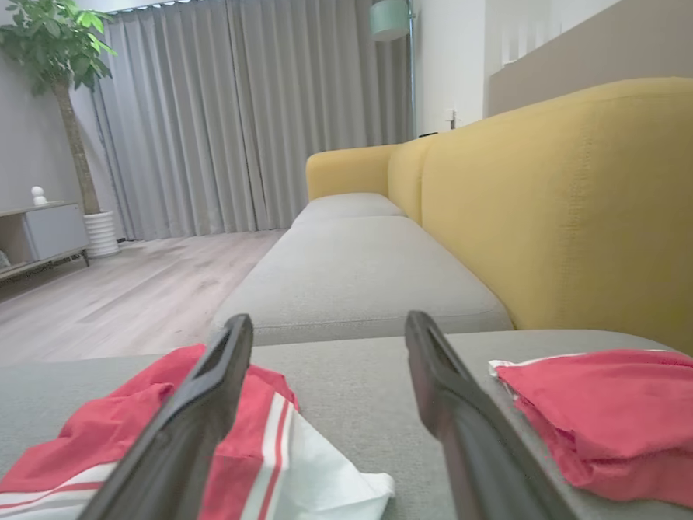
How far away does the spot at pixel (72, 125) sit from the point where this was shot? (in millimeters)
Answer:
2938 millimeters.
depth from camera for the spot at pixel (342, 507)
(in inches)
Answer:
8.8 inches.
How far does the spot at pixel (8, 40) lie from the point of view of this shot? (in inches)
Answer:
98.6 inches.
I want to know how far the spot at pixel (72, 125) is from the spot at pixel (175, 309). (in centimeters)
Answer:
221.8 centimeters.
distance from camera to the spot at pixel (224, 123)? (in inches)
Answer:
141.3 inches.
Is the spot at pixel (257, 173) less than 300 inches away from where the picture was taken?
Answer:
Yep.
